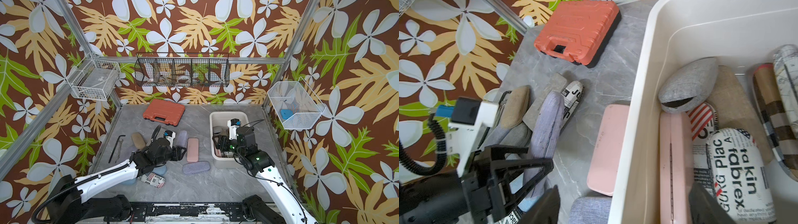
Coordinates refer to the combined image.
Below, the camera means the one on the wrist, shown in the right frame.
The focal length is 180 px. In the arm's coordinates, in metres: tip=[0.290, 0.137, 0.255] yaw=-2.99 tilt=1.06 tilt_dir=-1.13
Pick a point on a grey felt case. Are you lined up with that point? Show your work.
Grey felt case: pixel (688, 86)
Going straight down, the gripper lands at: (673, 204)
Gap right in the picture ≈ 0.041 m
Gap up in the picture ≈ 0.107 m
Picture right, in the arm's axes = (cos(yaw), sin(yaw)) = (cos(-2.99), sin(-2.99)) = (-0.989, -0.151)
Picture up, in the arm's axes = (-sin(yaw), cos(yaw)) = (0.151, -0.989)
Move = gap right × picture right + gap up × picture up = 0.041 × (-0.989, -0.151) + 0.107 × (0.151, -0.989) = (-0.024, -0.112) m
Goal = tip + move = (0.290, 0.137) + (-0.024, -0.112) = (0.266, 0.025) m
Distance to move = √((-0.024)² + (-0.112)²) = 0.115 m
Lined up (within 0.02 m)? 0.115 ≥ 0.02, so no
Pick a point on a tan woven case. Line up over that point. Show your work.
Tan woven case: pixel (735, 108)
Going straight down, the gripper lands at: (673, 204)
Gap right in the picture ≈ 0.096 m
Gap up in the picture ≈ 0.121 m
Picture right, in the arm's axes = (cos(yaw), sin(yaw)) = (cos(-2.99), sin(-2.99)) = (-0.989, -0.151)
Picture up, in the arm's axes = (-sin(yaw), cos(yaw)) = (0.151, -0.989)
Move = gap right × picture right + gap up × picture up = 0.096 × (-0.989, -0.151) + 0.121 × (0.151, -0.989) = (-0.077, -0.134) m
Goal = tip + move = (0.290, 0.137) + (-0.077, -0.134) = (0.213, 0.003) m
Distance to move = √((-0.077)² + (-0.134)²) = 0.155 m
Lined up before moving (within 0.02 m)? 0.155 ≥ 0.02, so no
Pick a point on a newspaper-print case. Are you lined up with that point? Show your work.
Newspaper-print case: pixel (740, 179)
Going straight down, the gripper lands at: (673, 204)
Gap right in the picture ≈ 0.075 m
Gap up in the picture ≈ 0.025 m
Picture right, in the arm's axes = (cos(yaw), sin(yaw)) = (cos(-2.99), sin(-2.99)) = (-0.989, -0.151)
Picture up, in the arm's axes = (-sin(yaw), cos(yaw)) = (0.151, -0.989)
Move = gap right × picture right + gap up × picture up = 0.075 × (-0.989, -0.151) + 0.025 × (0.151, -0.989) = (-0.070, -0.036) m
Goal = tip + move = (0.290, 0.137) + (-0.070, -0.036) = (0.220, 0.101) m
Distance to move = √((-0.070)² + (-0.036)²) = 0.079 m
Lined up (within 0.02 m)? 0.079 ≥ 0.02, so no
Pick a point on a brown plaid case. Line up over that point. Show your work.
Brown plaid case: pixel (779, 136)
Going straight down, the gripper lands at: (673, 204)
Gap right in the picture ≈ 0.132 m
Gap up in the picture ≈ 0.073 m
Picture right, in the arm's axes = (cos(yaw), sin(yaw)) = (cos(-2.99), sin(-2.99)) = (-0.989, -0.151)
Picture up, in the arm's axes = (-sin(yaw), cos(yaw)) = (0.151, -0.989)
Move = gap right × picture right + gap up × picture up = 0.132 × (-0.989, -0.151) + 0.073 × (0.151, -0.989) = (-0.120, -0.092) m
Goal = tip + move = (0.290, 0.137) + (-0.120, -0.092) = (0.170, 0.045) m
Distance to move = √((-0.120)² + (-0.092)²) = 0.151 m
Lined up before moving (within 0.02 m)? 0.151 ≥ 0.02, so no
